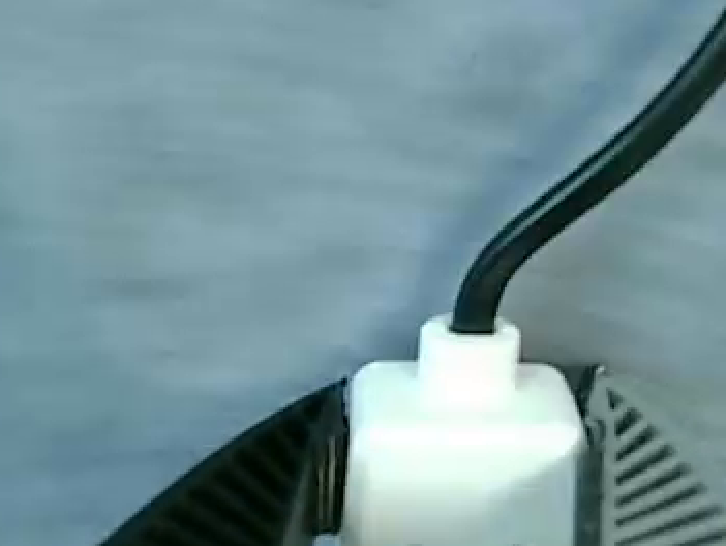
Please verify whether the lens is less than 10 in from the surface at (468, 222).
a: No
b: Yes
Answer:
b: Yes
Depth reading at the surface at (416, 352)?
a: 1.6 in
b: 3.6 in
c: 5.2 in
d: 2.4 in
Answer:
c: 5.2 in
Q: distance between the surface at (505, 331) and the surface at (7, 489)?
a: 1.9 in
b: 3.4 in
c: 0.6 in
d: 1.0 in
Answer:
b: 3.4 in
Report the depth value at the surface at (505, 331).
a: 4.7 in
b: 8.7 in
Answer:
a: 4.7 in
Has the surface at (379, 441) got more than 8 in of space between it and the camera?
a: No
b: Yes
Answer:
a: No
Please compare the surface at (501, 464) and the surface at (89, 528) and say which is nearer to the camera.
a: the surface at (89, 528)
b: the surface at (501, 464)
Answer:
b: the surface at (501, 464)
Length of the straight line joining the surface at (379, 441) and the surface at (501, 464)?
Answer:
0.6 in
